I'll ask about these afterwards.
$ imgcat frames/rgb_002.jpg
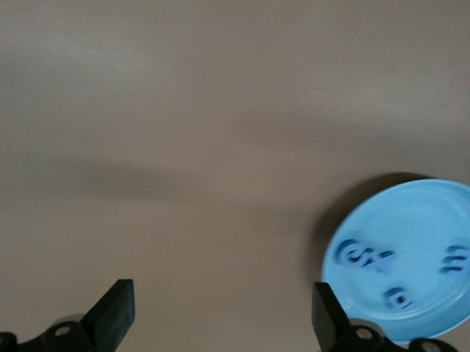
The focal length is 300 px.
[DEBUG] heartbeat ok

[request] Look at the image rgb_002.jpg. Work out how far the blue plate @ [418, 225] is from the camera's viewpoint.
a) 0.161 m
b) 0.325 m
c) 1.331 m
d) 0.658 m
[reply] b
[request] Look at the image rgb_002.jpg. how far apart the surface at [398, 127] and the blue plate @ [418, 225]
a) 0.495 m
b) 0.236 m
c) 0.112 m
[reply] c
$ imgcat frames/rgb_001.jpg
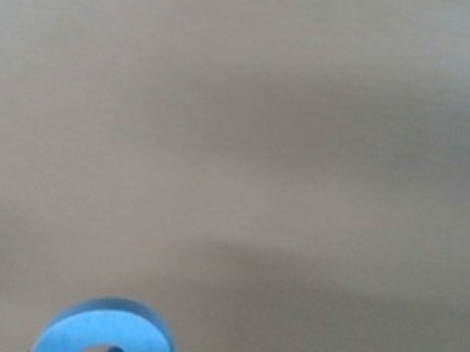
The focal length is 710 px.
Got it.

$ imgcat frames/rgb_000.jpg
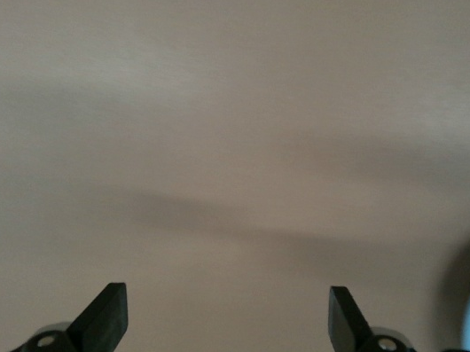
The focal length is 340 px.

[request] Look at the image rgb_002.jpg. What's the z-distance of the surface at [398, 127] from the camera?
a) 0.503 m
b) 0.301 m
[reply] b
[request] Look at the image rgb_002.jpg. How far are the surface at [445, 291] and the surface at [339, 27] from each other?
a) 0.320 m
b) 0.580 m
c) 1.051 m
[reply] a
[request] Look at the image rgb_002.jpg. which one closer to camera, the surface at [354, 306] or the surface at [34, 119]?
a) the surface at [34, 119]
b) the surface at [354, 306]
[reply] a
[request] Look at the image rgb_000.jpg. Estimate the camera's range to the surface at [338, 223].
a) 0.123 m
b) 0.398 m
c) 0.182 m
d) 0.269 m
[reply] d
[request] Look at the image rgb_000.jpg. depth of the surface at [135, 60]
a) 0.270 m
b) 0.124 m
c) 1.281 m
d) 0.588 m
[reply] a
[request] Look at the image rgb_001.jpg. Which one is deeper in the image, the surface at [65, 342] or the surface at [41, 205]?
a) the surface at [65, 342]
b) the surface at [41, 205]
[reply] b
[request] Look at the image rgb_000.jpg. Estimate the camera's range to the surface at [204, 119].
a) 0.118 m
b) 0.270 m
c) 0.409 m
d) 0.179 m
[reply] b
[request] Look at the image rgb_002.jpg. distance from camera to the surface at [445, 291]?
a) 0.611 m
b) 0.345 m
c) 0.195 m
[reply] b
